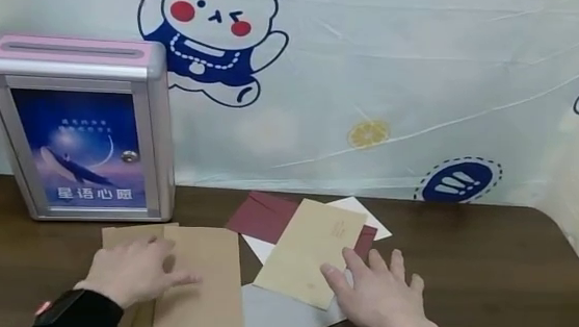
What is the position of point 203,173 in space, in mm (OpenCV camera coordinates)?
(-143, 20, 809)

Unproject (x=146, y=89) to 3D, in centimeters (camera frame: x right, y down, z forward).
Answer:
(-16.8, -9.5, 58.8)

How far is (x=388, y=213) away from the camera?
33.68 inches

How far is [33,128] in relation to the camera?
610 mm

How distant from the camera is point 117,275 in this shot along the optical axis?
1.607 ft

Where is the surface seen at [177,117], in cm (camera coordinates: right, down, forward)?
(-16.4, -7.3, 72.8)

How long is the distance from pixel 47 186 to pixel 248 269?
0.309 metres

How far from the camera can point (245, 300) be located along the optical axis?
24.75 inches

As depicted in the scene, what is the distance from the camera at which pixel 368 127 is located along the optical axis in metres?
0.753

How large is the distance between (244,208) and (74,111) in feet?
1.009

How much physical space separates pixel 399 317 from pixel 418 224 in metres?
0.392

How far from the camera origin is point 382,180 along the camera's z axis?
2.748 ft

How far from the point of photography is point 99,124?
24.24 inches

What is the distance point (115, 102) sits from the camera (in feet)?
1.968

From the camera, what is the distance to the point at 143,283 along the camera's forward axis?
1.671 feet

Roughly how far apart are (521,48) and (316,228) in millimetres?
396
